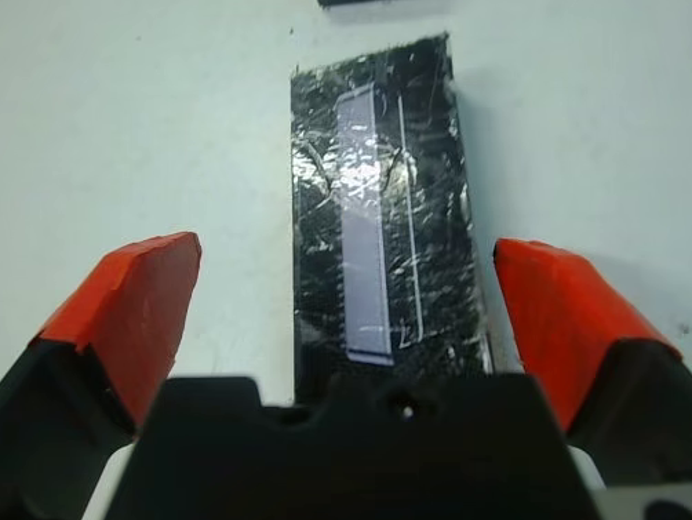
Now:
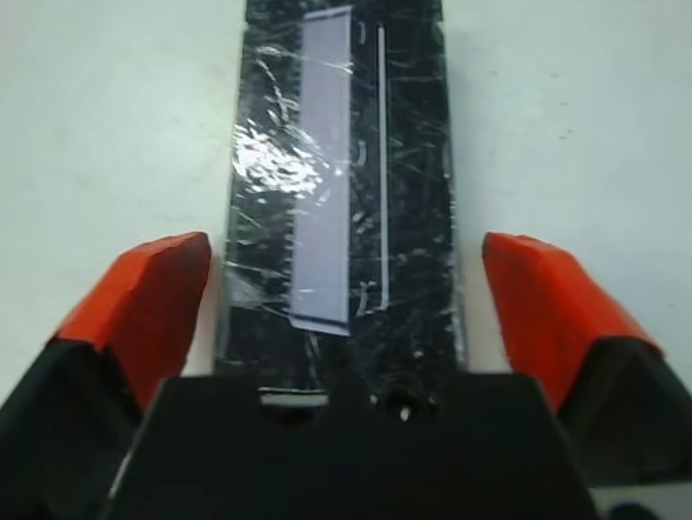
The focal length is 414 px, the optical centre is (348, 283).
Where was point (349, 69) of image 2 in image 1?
[375, 138]
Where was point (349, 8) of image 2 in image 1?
[371, 85]
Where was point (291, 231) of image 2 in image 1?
[341, 280]
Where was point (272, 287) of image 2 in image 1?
[330, 328]
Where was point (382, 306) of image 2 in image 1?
[419, 338]
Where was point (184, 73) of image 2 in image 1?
[254, 156]
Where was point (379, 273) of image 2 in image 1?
[415, 310]
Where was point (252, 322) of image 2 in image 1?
[319, 358]
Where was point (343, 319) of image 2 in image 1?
[388, 351]
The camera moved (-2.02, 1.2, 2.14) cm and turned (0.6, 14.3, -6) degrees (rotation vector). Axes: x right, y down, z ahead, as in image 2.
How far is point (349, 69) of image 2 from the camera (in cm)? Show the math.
Same point in image 1: (375, 138)
Lens distortion: small
With the camera's turn undone = (375, 138) rotated by (-0.6, -14.3, 6) degrees = (286, 140)
Parallax in y = 140 - 69 = 71 px
Pixels from centre = 140 - 283 = -143 px
Depth = (focal length × move down - pixels from centre × move ahead) / parallax = (414 × 1.2 - (-143) × 2.14) / 71 = (496.8 - (-306.02)) / 71 = 802.82 / 71 = 11.3 cm
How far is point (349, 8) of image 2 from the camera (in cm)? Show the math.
Same point in image 1: (371, 85)
Lens distortion: small
With the camera's turn undone = (371, 85) rotated by (-0.6, -14.3, 6) degrees = (288, 86)
Parallax in y = 86 - 8 = 78 px
Pixels from centre = 86 - 283 = -197 px
Depth = (focal length × move down - pixels from centre × move ahead) / parallax = (414 × 1.2 - (-197) × 2.14) / 78 = (496.8 - (-421.58)) / 78 = 918.38 / 78 = 11.8 cm
